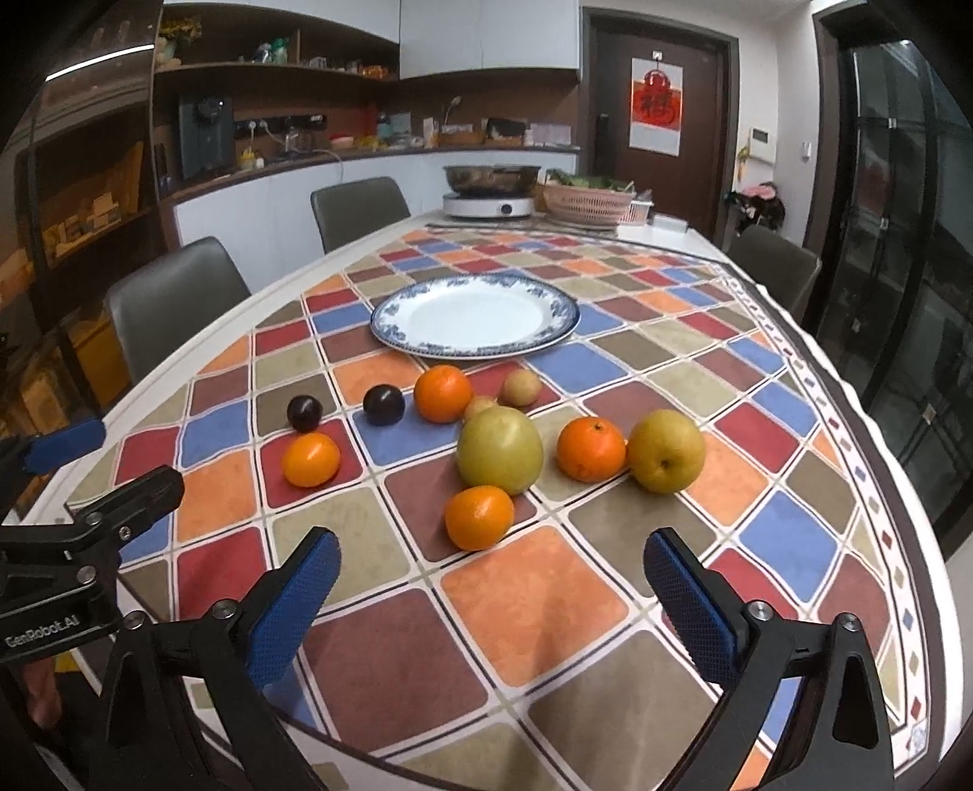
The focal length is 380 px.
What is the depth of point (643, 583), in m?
0.163
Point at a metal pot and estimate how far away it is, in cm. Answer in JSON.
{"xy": [491, 177], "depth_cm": 75.9}
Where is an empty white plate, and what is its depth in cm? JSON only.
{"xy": [390, 320], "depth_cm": 36.7}
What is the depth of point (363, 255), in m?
0.619
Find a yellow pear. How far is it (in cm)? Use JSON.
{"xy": [666, 451], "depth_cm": 18.6}
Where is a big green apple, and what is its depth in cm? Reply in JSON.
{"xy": [499, 449], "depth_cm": 18.9}
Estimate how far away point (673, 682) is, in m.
0.122
